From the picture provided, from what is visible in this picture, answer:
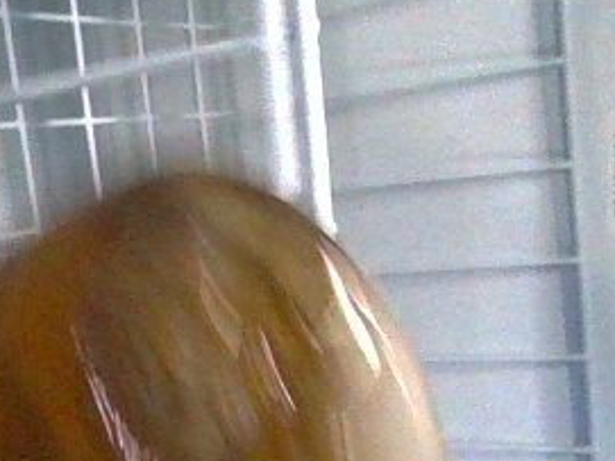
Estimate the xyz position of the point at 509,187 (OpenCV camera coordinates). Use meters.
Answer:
(0.080, -0.016, 0.391)

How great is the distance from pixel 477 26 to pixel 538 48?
0.026 m

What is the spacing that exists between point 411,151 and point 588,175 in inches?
2.77

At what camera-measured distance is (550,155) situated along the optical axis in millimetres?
383

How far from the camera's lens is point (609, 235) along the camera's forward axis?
379mm

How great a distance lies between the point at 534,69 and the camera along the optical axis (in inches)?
14.98

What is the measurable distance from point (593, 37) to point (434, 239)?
0.098m

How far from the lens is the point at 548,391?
39.8 cm

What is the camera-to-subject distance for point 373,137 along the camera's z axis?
40.8cm

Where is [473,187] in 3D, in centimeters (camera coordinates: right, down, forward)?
(6.7, -1.7, 39.7)

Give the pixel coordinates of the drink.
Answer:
(157,441)

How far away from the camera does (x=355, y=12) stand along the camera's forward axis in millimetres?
402

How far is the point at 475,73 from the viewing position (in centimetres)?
38.9

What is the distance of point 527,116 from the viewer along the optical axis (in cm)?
38.4
